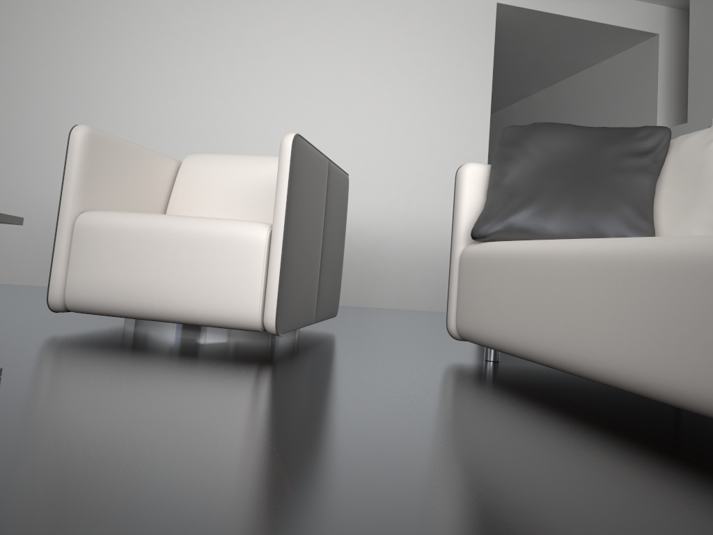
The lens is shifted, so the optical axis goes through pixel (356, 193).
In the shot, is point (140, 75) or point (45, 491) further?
point (140, 75)

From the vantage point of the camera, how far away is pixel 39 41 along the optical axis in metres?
3.72

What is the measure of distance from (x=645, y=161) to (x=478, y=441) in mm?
1232

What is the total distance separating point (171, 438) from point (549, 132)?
1600 millimetres

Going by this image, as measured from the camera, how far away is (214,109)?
12.9 feet

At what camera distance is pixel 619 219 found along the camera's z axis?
5.87 ft

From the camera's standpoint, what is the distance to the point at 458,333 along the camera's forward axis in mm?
2016

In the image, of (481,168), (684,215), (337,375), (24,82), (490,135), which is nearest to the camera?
(337,375)

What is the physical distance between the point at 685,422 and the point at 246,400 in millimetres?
920

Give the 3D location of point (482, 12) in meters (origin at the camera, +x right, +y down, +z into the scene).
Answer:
(0.92, -1.32, 4.47)

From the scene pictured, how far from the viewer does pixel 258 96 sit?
13.2 ft

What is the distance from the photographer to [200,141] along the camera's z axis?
12.8ft

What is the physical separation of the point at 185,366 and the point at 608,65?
5.00 meters

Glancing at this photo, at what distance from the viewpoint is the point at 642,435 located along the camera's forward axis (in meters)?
1.15

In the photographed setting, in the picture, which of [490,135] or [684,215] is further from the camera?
[490,135]

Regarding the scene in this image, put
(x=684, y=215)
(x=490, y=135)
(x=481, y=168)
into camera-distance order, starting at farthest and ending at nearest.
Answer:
(x=490, y=135)
(x=481, y=168)
(x=684, y=215)

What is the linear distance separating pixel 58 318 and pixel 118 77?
205 centimetres

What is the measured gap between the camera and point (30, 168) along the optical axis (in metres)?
3.64

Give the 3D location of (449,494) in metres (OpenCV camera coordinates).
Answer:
(0.12, 0.38, 0.77)

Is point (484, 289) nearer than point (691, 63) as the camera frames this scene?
Yes

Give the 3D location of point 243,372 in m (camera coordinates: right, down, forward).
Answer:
(-0.27, 0.42, 1.46)

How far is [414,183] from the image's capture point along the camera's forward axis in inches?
166

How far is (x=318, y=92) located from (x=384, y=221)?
0.97m
